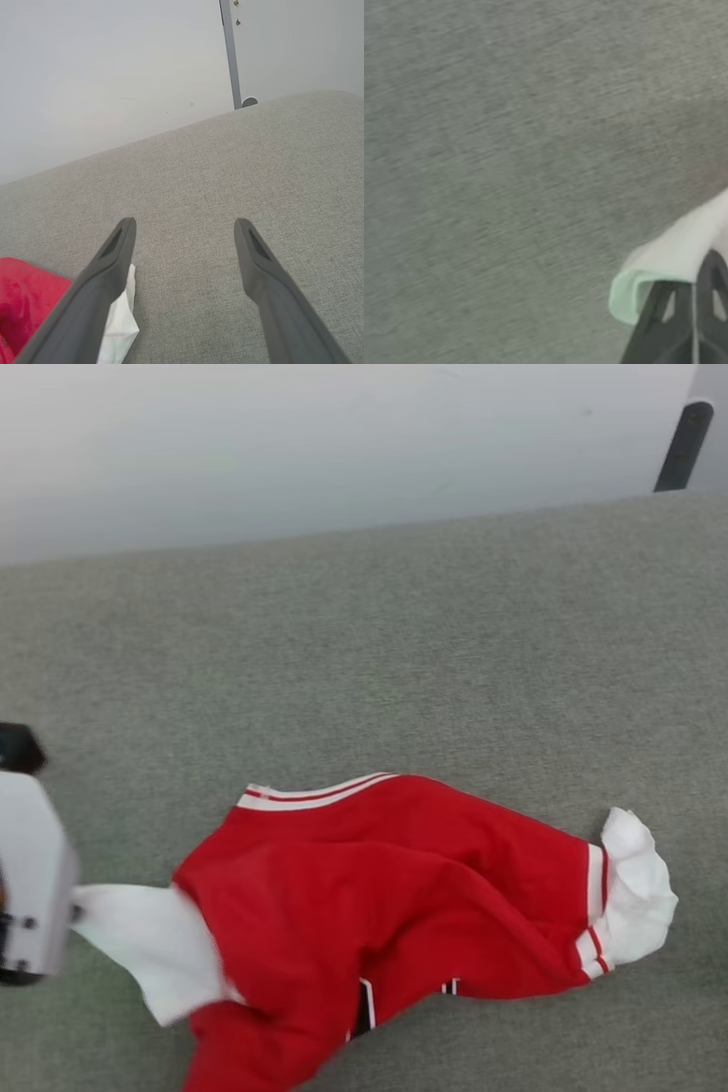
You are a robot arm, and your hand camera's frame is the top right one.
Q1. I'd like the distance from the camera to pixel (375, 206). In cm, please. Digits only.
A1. 15.9

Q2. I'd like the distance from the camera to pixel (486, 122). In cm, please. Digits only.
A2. 14.7

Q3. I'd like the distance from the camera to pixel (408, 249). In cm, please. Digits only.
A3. 16.0

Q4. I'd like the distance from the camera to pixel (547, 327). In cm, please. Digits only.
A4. 15.9

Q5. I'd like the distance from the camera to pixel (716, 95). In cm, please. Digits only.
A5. 13.0

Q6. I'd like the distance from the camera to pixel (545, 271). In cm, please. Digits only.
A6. 15.3

